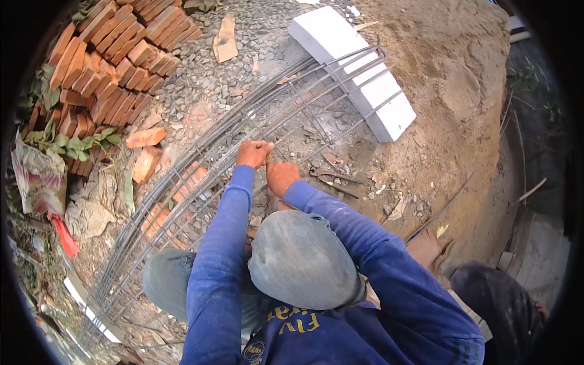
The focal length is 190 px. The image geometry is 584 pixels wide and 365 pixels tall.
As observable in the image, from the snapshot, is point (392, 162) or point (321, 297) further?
point (392, 162)

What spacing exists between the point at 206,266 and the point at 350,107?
69.5 centimetres

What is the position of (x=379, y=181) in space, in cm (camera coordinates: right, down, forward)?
(37.9, -5.1, 72.6)

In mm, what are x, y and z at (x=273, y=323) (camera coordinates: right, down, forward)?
(-30, 234, 274)

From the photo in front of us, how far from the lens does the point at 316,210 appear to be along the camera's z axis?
391mm

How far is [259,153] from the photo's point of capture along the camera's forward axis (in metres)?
0.458

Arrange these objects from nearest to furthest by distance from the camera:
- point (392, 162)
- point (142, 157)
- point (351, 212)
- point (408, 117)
1. point (351, 212)
2. point (142, 157)
3. point (408, 117)
4. point (392, 162)

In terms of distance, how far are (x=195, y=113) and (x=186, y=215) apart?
39.1 centimetres

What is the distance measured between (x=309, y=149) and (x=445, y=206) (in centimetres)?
77.4

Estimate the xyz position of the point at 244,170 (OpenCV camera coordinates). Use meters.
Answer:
(-0.104, -0.052, 0.419)

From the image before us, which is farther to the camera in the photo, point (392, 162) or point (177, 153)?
point (392, 162)

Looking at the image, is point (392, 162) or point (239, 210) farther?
point (392, 162)

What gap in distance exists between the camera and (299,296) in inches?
8.00

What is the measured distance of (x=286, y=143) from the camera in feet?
2.099

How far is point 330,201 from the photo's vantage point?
39.4 centimetres

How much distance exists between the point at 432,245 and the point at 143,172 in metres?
1.307

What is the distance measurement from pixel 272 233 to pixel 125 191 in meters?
0.750

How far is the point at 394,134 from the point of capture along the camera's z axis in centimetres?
59.5

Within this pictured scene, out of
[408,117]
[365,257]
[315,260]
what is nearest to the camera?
[315,260]

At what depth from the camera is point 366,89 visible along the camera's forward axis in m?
0.539

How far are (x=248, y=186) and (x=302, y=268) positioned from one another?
0.259 meters

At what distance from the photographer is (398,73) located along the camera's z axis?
1.976 feet

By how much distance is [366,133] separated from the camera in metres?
0.679
